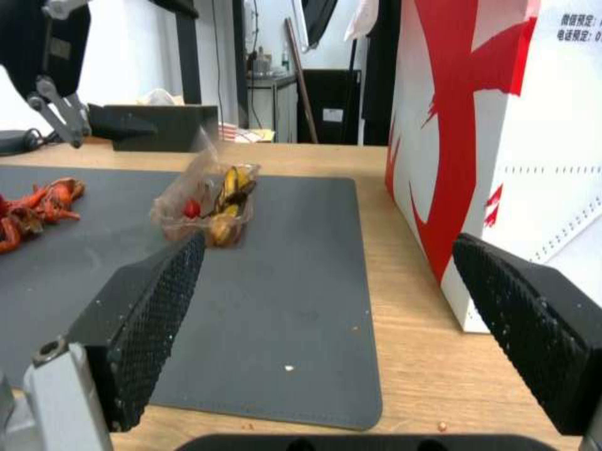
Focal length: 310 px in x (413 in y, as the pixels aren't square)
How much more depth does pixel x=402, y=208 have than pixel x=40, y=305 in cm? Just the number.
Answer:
12.0
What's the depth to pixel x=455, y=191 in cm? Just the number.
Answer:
23.2
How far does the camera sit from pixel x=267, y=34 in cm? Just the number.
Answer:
243.7
